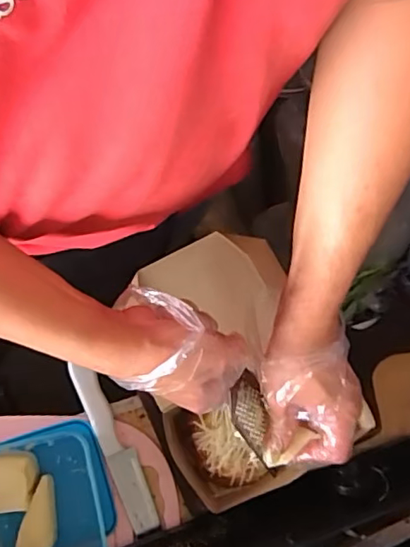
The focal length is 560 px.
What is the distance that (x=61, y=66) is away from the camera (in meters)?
0.269

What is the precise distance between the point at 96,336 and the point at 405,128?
0.815 feet

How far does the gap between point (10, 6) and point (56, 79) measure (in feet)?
0.186

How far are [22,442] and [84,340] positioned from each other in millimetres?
268

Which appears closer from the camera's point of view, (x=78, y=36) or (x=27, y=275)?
(x=78, y=36)

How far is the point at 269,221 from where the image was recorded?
1260 millimetres

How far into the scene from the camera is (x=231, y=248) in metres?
0.603

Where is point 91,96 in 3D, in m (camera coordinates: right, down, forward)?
(-0.060, -0.092, 0.290)

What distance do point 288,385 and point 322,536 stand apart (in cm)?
17.3

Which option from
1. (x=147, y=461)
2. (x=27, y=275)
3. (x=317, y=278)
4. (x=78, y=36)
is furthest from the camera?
(x=147, y=461)

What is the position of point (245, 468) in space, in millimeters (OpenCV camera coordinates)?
(39, 199, 576)

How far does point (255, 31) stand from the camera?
0.293m

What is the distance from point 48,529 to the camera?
555 mm

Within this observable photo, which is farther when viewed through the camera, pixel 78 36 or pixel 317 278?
pixel 317 278

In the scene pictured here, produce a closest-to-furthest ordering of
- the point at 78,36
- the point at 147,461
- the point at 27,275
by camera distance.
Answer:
the point at 78,36 < the point at 27,275 < the point at 147,461

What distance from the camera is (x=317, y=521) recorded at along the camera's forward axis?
543 mm

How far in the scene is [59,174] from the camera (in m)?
0.337

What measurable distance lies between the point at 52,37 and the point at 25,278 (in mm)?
173

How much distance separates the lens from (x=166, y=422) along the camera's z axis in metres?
0.575

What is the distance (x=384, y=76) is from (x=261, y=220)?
0.876 meters

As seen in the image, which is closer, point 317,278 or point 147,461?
point 317,278

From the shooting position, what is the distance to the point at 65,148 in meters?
0.320

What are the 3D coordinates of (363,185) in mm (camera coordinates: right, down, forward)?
(109, -61, 414)
